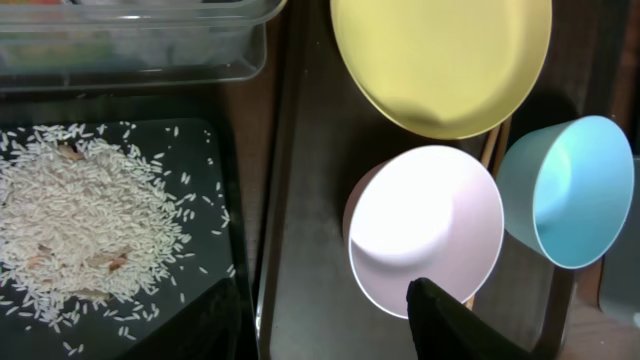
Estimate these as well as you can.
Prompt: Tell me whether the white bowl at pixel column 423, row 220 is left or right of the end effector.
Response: For the white bowl at pixel column 423, row 220, it's right.

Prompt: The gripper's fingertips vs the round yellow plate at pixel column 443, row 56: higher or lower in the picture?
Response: In the picture, the gripper's fingertips appear lower than the round yellow plate at pixel column 443, row 56.

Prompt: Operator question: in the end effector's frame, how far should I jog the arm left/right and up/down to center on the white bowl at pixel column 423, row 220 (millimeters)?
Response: To line the gripper up with the white bowl at pixel column 423, row 220 in its own frame, it should move 85 mm right and 77 mm down.

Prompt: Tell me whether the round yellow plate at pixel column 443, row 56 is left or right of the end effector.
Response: For the round yellow plate at pixel column 443, row 56, it's right.

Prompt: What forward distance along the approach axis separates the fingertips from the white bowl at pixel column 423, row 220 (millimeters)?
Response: 159 mm from the fingertips.

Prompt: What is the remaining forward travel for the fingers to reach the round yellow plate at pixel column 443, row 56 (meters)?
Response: Something like 0.205 m.

